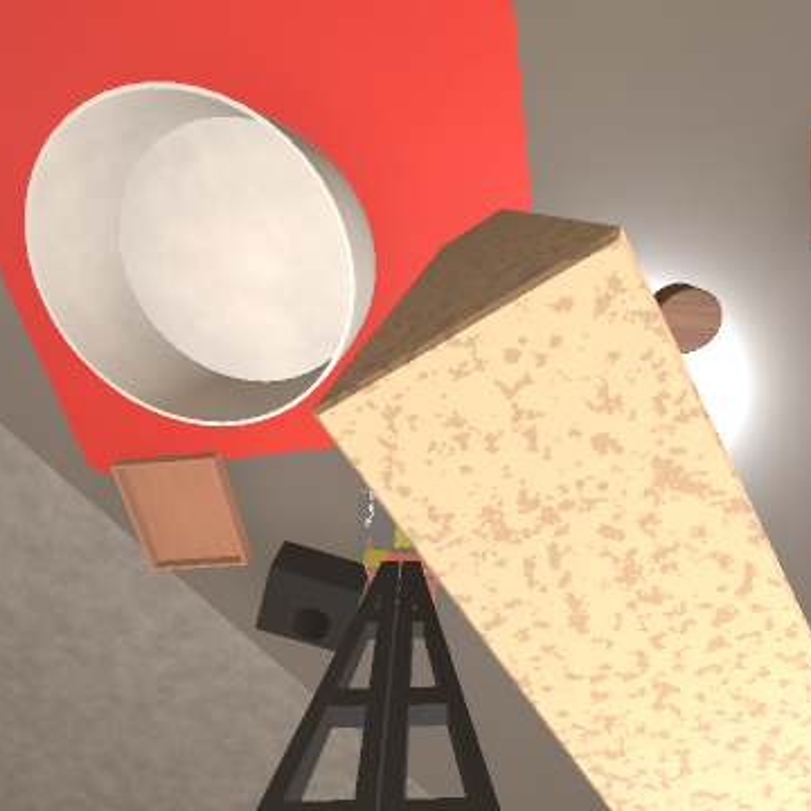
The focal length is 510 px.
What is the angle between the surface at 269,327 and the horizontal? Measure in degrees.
0
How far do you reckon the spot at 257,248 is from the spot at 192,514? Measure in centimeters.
19.9
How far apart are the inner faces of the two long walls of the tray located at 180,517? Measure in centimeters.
6.9
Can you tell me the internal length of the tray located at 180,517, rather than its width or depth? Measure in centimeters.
8.3
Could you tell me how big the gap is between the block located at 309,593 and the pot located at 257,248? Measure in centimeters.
12.2
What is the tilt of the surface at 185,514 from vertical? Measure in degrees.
90
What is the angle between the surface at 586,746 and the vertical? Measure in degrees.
90
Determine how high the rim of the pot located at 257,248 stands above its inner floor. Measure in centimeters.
6.1
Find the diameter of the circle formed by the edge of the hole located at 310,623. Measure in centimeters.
3.0
